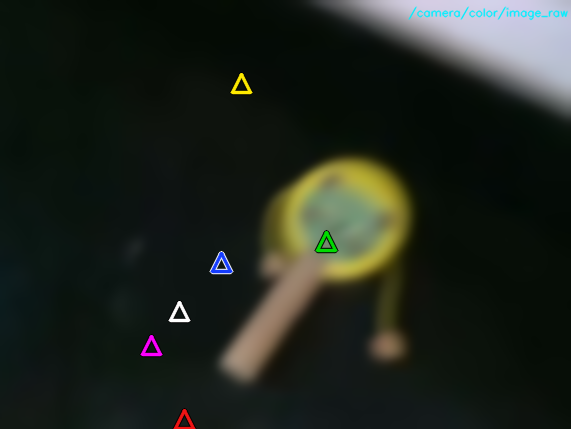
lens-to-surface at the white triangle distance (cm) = 37
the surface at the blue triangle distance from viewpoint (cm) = 38
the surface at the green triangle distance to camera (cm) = 36
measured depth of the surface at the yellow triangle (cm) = 40
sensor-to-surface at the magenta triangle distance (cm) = 37
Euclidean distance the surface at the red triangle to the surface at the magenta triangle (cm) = 4
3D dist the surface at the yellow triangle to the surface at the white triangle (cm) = 11
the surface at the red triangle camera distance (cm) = 36
